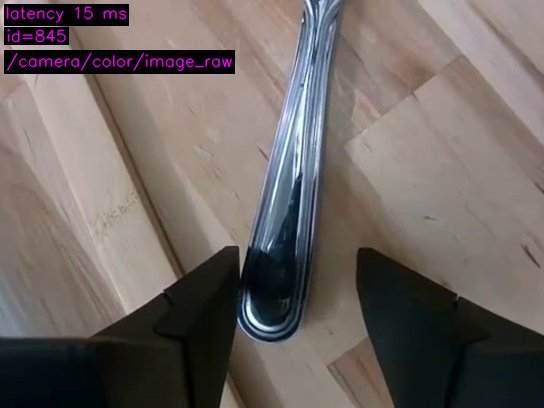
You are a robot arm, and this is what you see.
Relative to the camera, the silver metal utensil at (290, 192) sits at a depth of 3.4 inches.
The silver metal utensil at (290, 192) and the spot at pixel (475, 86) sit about 1.8 inches from each other.
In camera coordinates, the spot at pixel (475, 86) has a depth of 3.1 inches.
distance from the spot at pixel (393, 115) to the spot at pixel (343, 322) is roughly 1.9 inches
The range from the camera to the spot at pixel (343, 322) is 3.3 inches.
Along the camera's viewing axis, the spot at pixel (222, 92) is 3.5 inches out.
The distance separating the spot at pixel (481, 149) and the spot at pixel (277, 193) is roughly 1.8 inches.
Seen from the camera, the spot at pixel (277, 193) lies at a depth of 3.4 inches.
